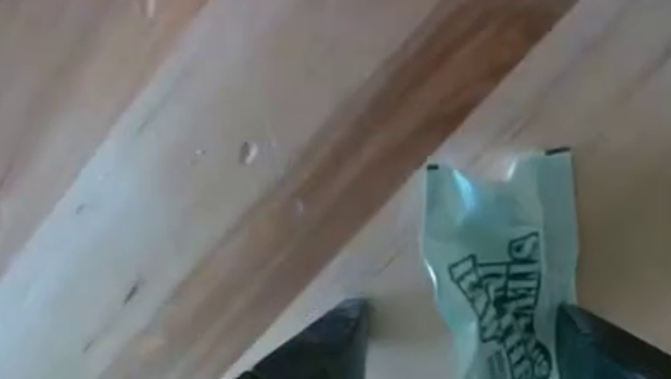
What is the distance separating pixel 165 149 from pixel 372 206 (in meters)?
0.04

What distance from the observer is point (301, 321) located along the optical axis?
0.330 ft

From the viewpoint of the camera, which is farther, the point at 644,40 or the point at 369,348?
the point at 369,348

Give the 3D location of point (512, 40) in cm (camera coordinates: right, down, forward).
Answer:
(2.7, -2.2, 8.3)

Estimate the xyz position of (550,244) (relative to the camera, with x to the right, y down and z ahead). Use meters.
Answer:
(0.036, 0.009, 0.088)

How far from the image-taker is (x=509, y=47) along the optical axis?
8.3cm

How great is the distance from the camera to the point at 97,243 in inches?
4.03

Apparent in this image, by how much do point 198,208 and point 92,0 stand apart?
34 millimetres

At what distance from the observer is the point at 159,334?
0.345 ft

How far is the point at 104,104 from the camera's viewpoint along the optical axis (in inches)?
3.76

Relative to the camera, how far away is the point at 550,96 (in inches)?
3.30

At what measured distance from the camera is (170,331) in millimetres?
105

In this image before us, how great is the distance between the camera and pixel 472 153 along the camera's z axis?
8.8 cm

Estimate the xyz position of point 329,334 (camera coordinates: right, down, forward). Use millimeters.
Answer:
(-1, 23, 89)

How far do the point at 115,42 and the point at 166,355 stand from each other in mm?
54

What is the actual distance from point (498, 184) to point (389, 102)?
2.2 centimetres

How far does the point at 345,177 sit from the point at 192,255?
30 millimetres

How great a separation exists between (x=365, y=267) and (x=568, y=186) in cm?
3.6

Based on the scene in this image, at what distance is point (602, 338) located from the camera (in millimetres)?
82
